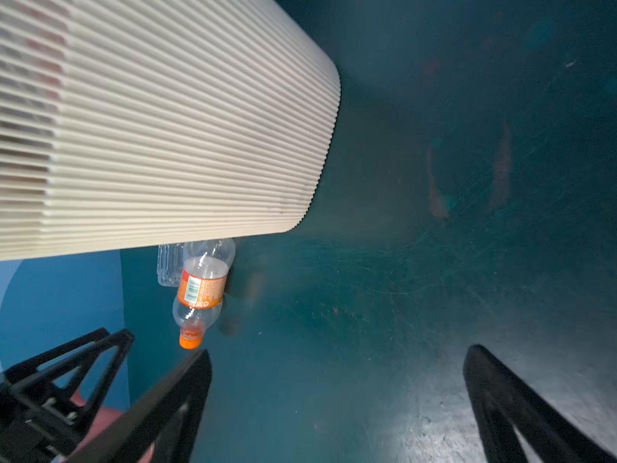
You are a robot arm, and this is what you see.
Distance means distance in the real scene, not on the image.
Measure pixel (604, 136) to pixel (191, 252), straight line. A rough figure will do. Answer: 378 millimeters
What is the depth value of pixel (39, 323)? A rough figure will do. Answer: 634 millimeters
i need the depth for pixel (191, 252)
A rough figure will do. Answer: 333 millimeters
Let me check the distance from pixel (599, 118) to pixel (39, 323). A rough figure will do. Answer: 935 millimeters
Does pixel (611, 363) lie beyond 300 millimeters of the camera? Answer: No
Is the distance from the camera to pixel (299, 337) smaller than the distance from the camera to pixel (599, 118)? Answer: No
distance from camera to pixel (604, 136)? A rough figure will do. Answer: 131 millimeters
